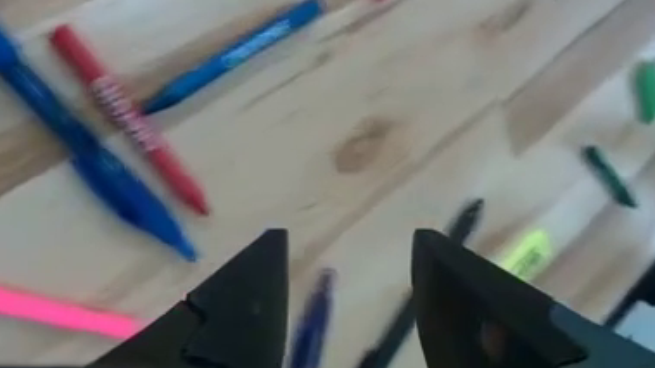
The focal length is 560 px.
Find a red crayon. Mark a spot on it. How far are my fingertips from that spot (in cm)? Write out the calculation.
Where the fingertips would meet: pixel (360, 258), depth ≈ 11.0 cm
Red crayon: pixel (114, 101), depth ≈ 20.1 cm
Ahead = object depth - fingertip depth = 20.1 - 11.0 = 9.1 cm
Right of the fingertips ≈ -7.9 cm
Down from the fingertips ≈ -4.0 cm
Straight-line distance = sqrt(ahead^2 + right^2 + down^2) = sqrt(9.1^2 + (-7.9)^2 + (-4.0)^2) = 12.7 cm
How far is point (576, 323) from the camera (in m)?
0.069
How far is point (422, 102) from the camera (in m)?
0.288
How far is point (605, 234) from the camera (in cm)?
41.6
